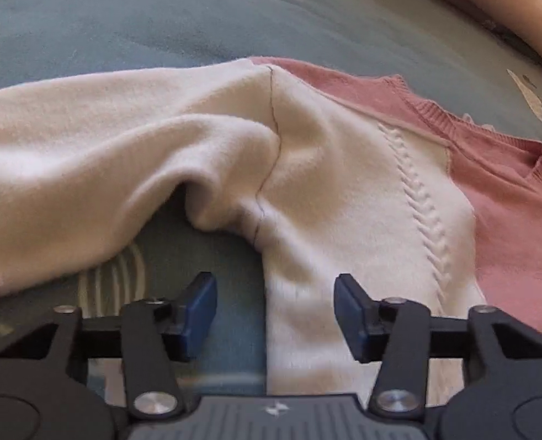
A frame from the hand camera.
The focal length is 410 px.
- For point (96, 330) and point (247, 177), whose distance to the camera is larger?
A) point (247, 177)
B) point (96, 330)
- A
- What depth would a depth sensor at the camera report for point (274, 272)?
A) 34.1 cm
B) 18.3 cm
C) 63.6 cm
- B
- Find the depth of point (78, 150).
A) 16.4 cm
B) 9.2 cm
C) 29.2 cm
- A
